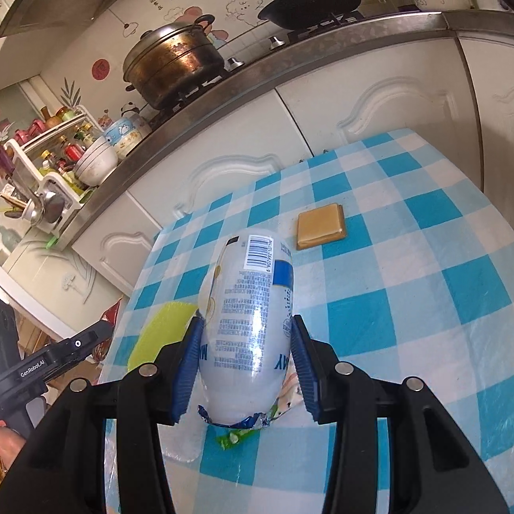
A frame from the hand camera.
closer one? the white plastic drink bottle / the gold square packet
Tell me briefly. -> The nearer one is the white plastic drink bottle.
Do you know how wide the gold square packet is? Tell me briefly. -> Close to 2.4 inches.
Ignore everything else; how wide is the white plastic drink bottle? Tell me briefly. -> I'd estimate 1.5 inches.
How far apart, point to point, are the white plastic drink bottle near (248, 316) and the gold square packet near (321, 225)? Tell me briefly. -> About 8.3 inches, straight-line.
